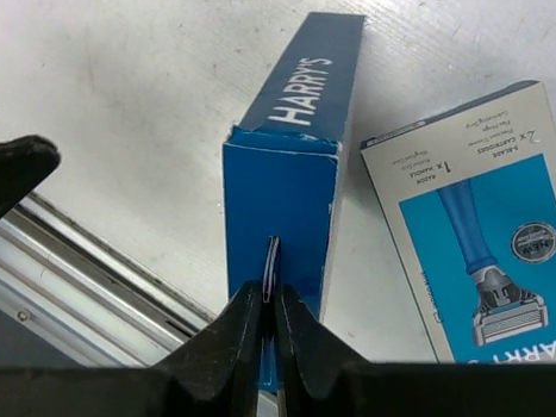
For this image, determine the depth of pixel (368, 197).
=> Roughly 344 millimetres.
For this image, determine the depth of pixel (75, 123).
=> Roughly 373 millimetres.
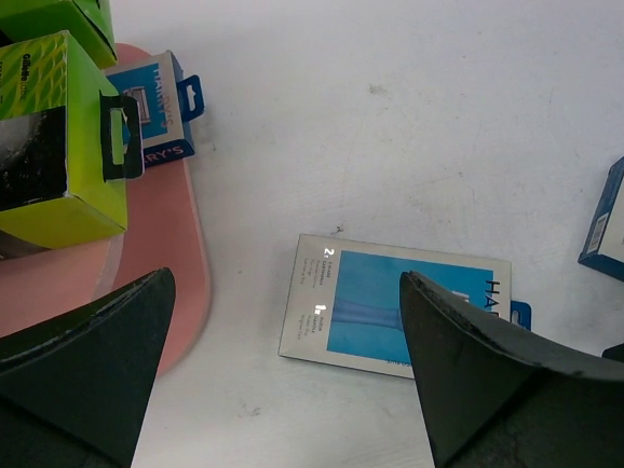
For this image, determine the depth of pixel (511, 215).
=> Roughly 419 millimetres.
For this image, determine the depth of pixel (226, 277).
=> Roughly 423 millimetres.
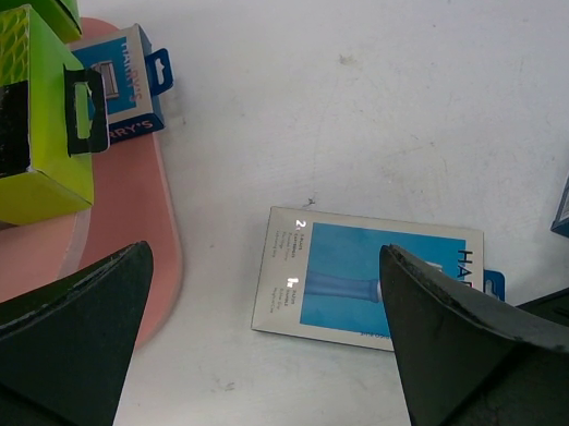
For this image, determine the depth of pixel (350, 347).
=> Roughly 385 millimetres.
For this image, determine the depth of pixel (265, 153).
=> Roughly 451 millimetres.
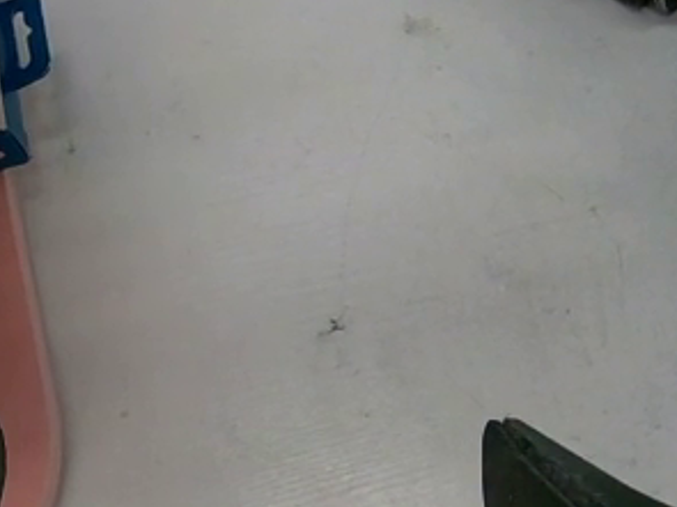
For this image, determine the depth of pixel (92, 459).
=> Roughly 407 millimetres.
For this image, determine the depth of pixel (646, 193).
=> Roughly 452 millimetres.
